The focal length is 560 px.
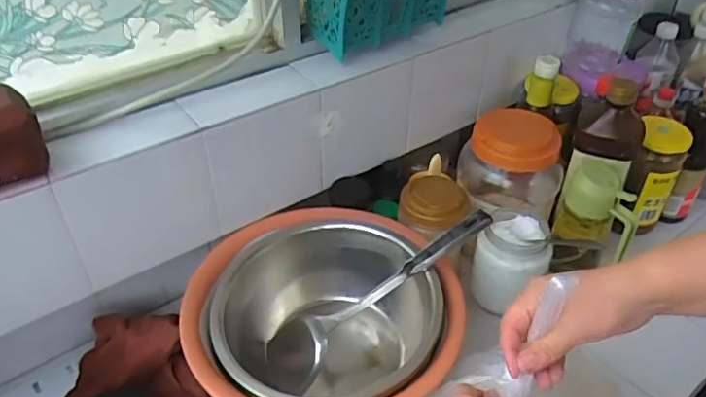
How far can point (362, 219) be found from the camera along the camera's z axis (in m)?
0.706

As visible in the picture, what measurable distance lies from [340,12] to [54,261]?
406 millimetres

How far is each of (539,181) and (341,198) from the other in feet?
1.010

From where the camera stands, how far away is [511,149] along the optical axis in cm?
71.4

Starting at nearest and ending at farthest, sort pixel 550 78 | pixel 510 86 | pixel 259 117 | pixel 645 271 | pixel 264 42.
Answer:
1. pixel 645 271
2. pixel 259 117
3. pixel 264 42
4. pixel 550 78
5. pixel 510 86

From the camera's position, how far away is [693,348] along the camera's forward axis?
649mm

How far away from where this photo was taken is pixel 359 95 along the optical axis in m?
0.684

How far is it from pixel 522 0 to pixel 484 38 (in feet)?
0.474

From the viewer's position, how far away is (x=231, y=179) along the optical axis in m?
0.655

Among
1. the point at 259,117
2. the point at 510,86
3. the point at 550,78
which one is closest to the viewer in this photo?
the point at 259,117

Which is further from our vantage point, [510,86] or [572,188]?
[510,86]

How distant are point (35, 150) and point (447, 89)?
510mm

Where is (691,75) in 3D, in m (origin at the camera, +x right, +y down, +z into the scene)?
(0.567, -0.206, 0.927)

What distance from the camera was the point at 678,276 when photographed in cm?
41.5

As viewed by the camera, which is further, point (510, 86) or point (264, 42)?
point (510, 86)

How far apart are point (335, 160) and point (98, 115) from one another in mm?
284

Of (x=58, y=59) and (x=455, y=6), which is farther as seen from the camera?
(x=455, y=6)

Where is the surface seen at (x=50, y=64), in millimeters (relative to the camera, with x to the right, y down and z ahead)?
(-297, -131, 553)

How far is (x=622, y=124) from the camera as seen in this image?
27.52 inches

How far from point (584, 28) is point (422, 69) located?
0.357 m

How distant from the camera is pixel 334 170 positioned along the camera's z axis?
0.738 m

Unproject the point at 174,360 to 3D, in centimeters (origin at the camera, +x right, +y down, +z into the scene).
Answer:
(-20.4, 18.5, 64.1)

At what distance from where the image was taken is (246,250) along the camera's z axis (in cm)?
63.4
